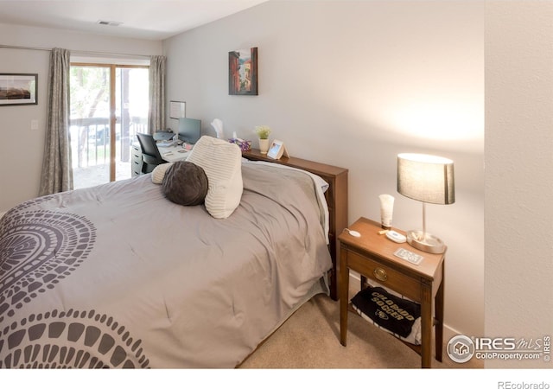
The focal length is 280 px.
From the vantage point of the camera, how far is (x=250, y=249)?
153 cm

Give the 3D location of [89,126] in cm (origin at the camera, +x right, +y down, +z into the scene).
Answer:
(-291, -106, 436)

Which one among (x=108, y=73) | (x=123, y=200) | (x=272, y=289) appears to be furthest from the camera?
(x=108, y=73)

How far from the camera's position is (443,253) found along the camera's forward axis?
61.3 inches

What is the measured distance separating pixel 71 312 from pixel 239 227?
0.86 meters

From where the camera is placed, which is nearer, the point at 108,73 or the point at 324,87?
the point at 324,87

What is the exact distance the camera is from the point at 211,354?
52.2 inches

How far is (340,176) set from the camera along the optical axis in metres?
2.14

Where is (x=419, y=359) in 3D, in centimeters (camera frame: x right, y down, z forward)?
(86, 99, 168)

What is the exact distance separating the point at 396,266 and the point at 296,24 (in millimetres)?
2122

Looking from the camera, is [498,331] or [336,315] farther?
[336,315]

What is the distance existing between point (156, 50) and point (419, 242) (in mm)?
4775

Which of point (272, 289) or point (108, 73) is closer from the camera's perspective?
point (272, 289)

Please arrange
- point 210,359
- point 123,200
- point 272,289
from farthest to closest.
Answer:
point 123,200 → point 272,289 → point 210,359

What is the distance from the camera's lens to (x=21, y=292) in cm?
108

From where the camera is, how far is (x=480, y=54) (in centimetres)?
150

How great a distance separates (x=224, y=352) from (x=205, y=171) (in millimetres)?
1176

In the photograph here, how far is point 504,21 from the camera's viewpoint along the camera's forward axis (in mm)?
565

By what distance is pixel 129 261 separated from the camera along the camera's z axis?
129 cm

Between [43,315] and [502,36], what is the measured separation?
5.07 ft

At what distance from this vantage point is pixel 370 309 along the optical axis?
1708 mm

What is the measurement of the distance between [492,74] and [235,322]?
1.39m

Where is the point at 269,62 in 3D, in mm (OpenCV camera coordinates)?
(-71, -1278, 2715)
